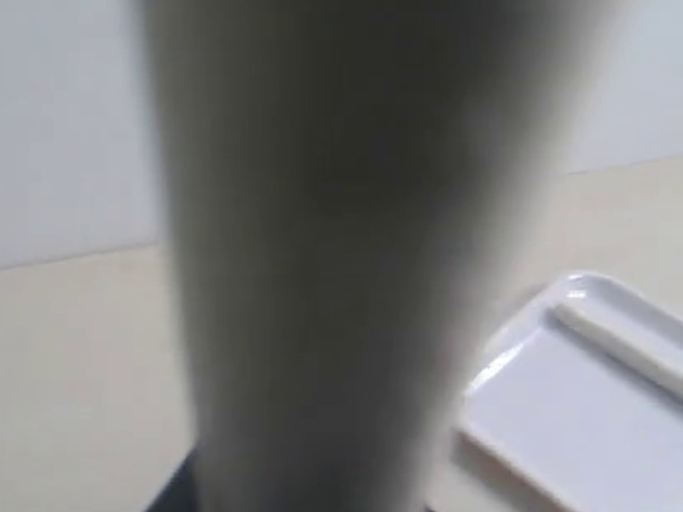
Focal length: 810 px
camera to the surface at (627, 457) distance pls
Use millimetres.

467 mm

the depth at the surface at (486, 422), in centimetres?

46.8 cm

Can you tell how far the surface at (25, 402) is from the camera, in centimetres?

42.3 cm

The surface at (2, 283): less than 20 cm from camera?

no

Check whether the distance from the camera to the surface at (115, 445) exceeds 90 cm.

no

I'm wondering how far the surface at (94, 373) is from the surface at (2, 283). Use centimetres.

9.7 cm

